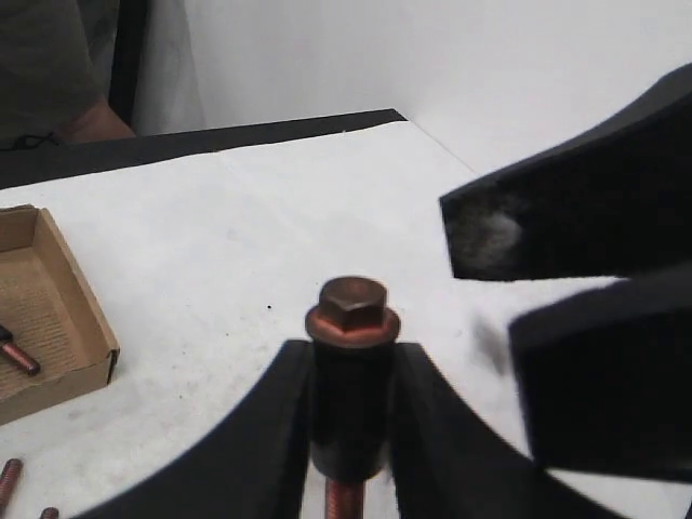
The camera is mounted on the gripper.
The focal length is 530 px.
What is the depth value of the bolt at (351,309) in cm? Answer: Around 10.7 centimetres
Find the depth of the sleeve at (349,416). Give it in cm. Answer: Around 11.0 centimetres
how far away is the surface at (190,35) from the camera in this shot
Give it in cm. Answer: Around 130.2 centimetres
what is distance between the surface at (630,177) and the sleeve at (349,416)
Give it in cm. Answer: Around 8.2 centimetres
What's the 3D distance the bolt at (351,309) to the surface at (620,174) in cm? Answer: Around 6.8 centimetres
Depth reading at the surface at (500,458) in cm? Answer: Around 7.3 centimetres
Would you say the surface at (173,430) or the surface at (620,174) is farther from the camera? Answer: The surface at (173,430)
Can you tell how far the surface at (388,314) is from the camera in cm? Answer: Around 11.5 centimetres
